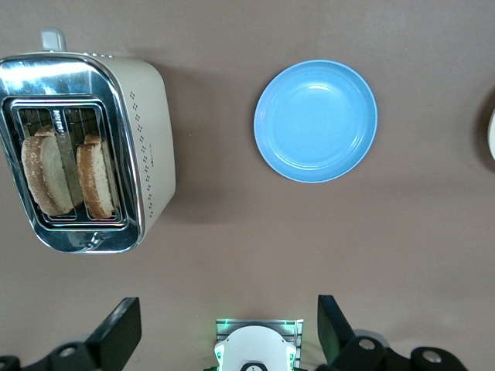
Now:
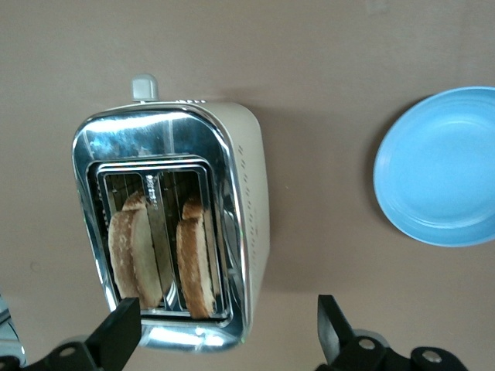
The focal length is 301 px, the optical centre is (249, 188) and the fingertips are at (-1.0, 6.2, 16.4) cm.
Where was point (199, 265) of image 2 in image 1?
[94, 175]
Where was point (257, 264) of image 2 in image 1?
[154, 189]
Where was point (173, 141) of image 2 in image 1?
[73, 83]
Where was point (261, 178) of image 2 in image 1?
[162, 123]
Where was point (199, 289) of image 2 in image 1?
[94, 193]
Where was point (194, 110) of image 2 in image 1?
[91, 61]
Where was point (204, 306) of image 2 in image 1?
[101, 207]
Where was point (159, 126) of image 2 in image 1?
[61, 71]
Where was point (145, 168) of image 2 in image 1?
[53, 104]
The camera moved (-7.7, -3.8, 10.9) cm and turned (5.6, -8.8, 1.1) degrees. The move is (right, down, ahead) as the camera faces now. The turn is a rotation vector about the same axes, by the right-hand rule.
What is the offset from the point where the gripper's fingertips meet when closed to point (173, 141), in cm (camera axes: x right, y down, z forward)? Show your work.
Match in image 1: (73, 83)
Lens distortion: too large to triangulate
Depth by eye ≈ 24.1 cm
Right of the camera = (x - centre x) · depth / focal length = (173 - 249) · 24.1 / 301 = -6.1 cm
Down from the camera = (y - centre y) · depth / focal length = (141 - 188) · 24.1 / 301 = -3.8 cm
Offset = (right, down, depth) - fingertips = (-6.1, -3.8, 24.1) - (-1.0, 6.2, 16.4) = (-5.1, -10.0, 7.7) cm
Between the fingers? no
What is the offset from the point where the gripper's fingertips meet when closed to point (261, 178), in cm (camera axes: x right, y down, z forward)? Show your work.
Match in image 1: (162, 123)
Lens distortion: small
Corrected for the turn = (162, 123) rotated by (-5.6, 8.8, -1.1) degrees = (210, 156)
Disparity in x = 210 - 261 = -51 px
Pixels from centre = 210 - 249 = -39 px
Depth = (focal length · move right - pixels from centre · move ahead) / disparity = (301 · (-7.7) - (-39) · 10.9) / (-51) = (-2317.7 - (-425.1)) / (-51) = -1892.6 / (-51) = 37.1 cm
Right of the camera = (x - centre x) · depth / focal length = (261 - 249) · 37.1 / 301 = 1.5 cm
Down from the camera = (y - centre y) · depth / focal length = (178 - 188) · 37.1 / 301 = -1.2 cm
Offset = (right, down, depth) - fingertips = (1.5, -1.2, 37.1) - (-1.0, 6.2, 16.4) = (2.5, -7.4, 20.7) cm
Between the fingers? no
